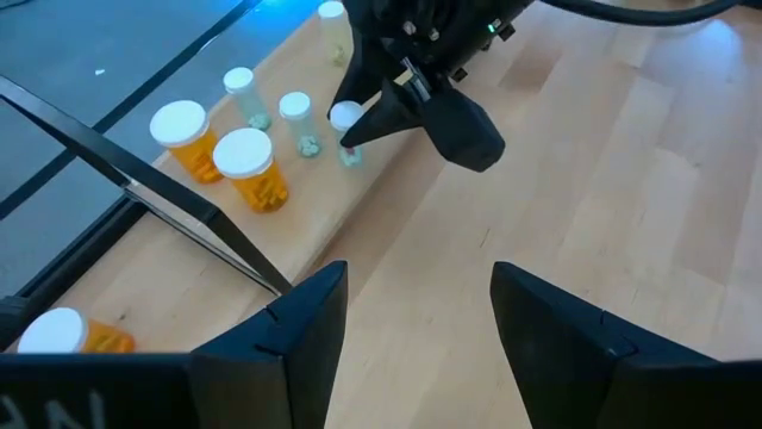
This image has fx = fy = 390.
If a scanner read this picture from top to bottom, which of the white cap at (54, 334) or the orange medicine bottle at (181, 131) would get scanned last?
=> the white cap
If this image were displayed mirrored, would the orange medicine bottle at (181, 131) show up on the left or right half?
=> right
